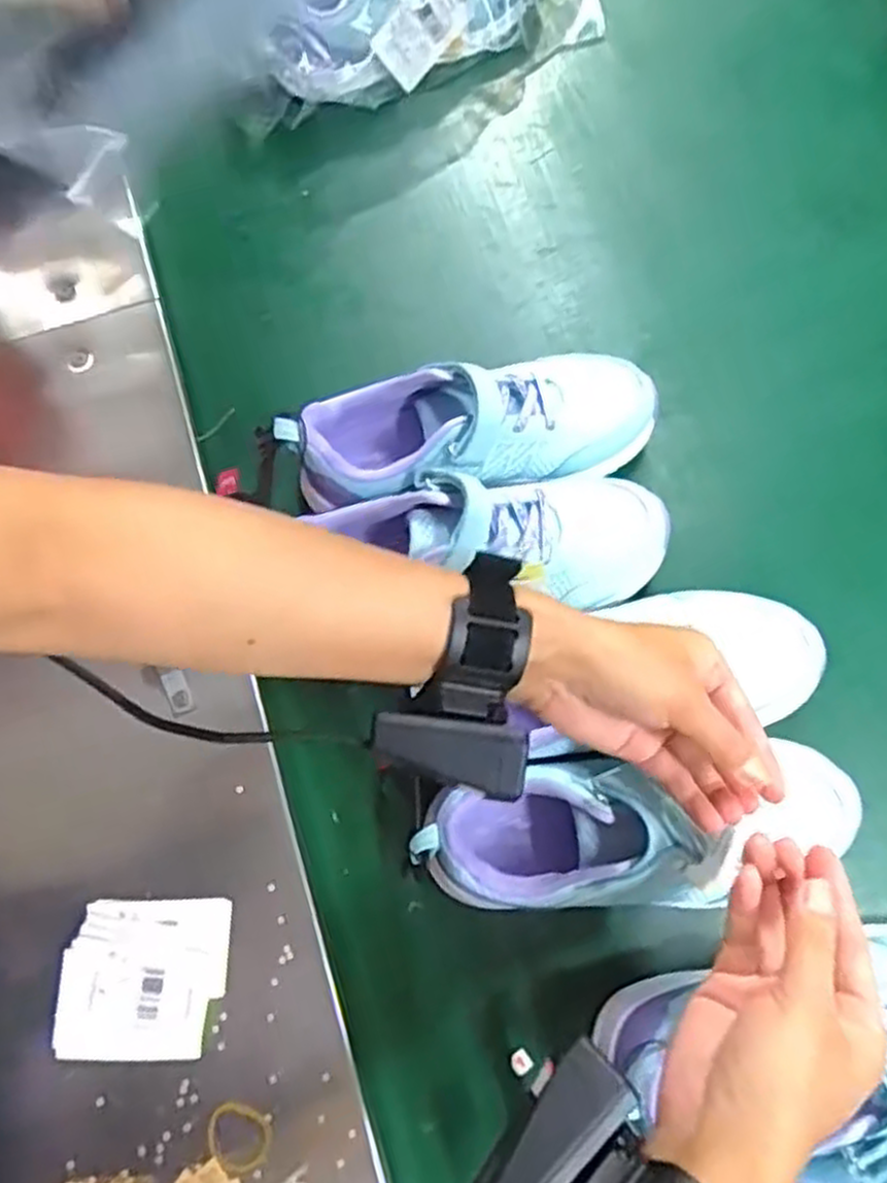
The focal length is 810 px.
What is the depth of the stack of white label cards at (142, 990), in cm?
44.1
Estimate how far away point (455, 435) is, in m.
0.487
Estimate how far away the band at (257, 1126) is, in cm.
42.1
